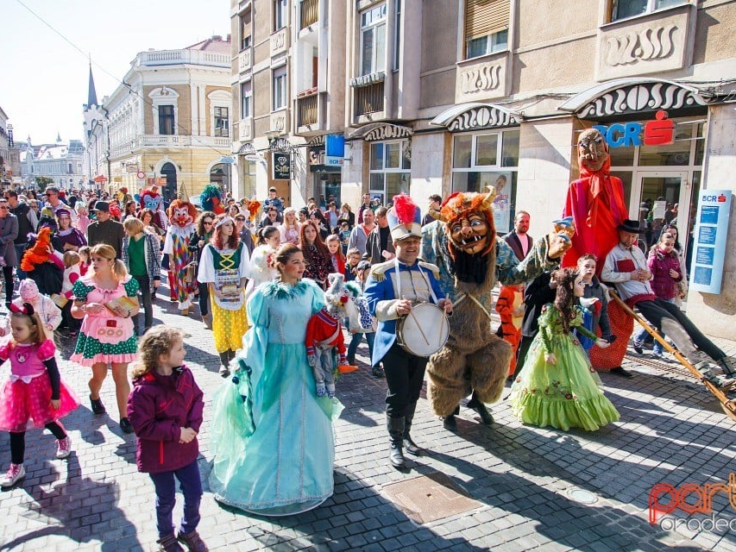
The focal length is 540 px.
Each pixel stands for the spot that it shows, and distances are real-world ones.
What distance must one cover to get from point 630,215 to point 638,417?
5862mm

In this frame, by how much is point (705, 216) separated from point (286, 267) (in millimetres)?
7302

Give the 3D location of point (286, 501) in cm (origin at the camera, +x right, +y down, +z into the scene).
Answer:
(-55, 153, 370)

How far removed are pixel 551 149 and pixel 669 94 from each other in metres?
2.40

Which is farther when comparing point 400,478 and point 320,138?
point 320,138

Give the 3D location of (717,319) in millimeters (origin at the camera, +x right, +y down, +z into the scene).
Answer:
(5443, 679, 8370)

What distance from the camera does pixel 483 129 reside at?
12469 millimetres

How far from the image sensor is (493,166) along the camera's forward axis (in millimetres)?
12418

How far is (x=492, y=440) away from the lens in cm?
495

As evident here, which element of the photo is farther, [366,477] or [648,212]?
[648,212]

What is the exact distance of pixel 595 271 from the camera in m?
6.02

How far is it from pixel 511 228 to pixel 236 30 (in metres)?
19.6

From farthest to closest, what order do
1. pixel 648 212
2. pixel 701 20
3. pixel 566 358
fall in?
pixel 648 212
pixel 701 20
pixel 566 358

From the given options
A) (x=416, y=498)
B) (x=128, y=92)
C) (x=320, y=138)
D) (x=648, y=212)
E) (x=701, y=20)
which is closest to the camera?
(x=416, y=498)

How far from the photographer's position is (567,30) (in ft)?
33.7

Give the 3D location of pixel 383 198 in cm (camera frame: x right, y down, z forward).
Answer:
(47, -230, 1618)

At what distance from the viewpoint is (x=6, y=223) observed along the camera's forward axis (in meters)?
10.1

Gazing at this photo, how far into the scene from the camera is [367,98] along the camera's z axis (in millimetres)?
15652

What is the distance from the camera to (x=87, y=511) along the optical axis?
3757 mm

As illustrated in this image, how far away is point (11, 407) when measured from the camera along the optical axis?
4132 millimetres

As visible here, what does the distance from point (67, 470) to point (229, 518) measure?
1590 millimetres

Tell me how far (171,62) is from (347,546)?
43203 millimetres
